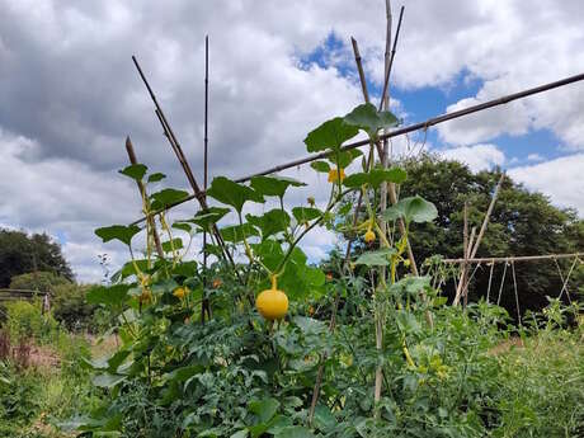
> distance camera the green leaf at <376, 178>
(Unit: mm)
Looks like 2980 millimeters.
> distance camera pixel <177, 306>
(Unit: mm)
Looks like 3635 millimeters.
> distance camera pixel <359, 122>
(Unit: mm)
Looks like 2969 millimeters.
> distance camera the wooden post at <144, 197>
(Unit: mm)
Looks like 3804 millimeters.
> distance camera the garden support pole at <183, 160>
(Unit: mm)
Looks like 3693 millimeters.
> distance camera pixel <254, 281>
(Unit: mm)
Looks like 3281 millimeters.
